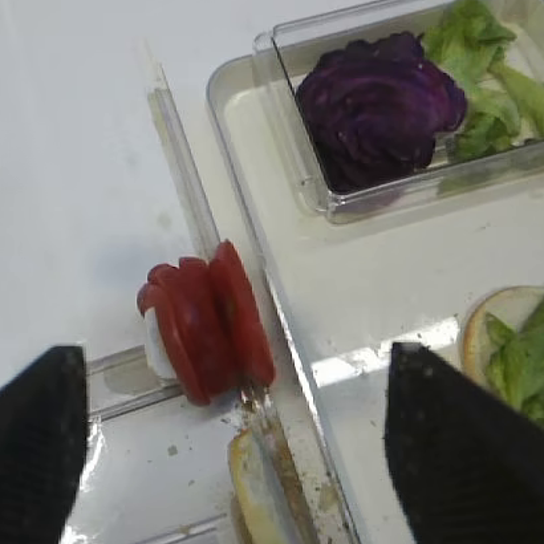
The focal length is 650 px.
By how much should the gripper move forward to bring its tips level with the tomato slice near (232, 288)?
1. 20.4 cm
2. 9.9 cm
1
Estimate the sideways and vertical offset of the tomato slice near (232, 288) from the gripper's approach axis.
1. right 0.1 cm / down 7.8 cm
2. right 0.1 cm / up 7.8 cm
1
